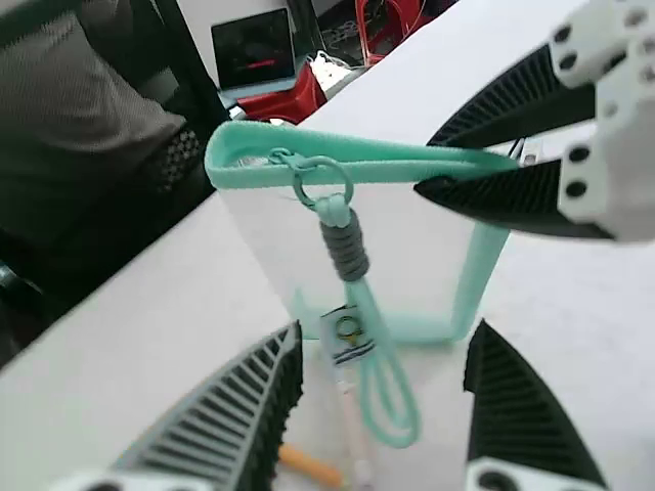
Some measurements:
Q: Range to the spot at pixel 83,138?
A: 74.3 centimetres
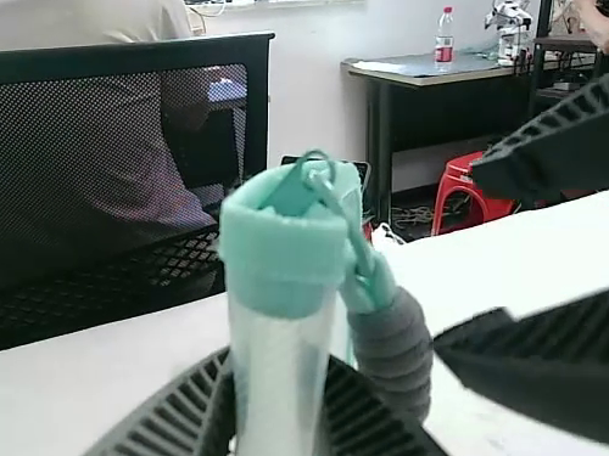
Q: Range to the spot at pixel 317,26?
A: 218.3 centimetres
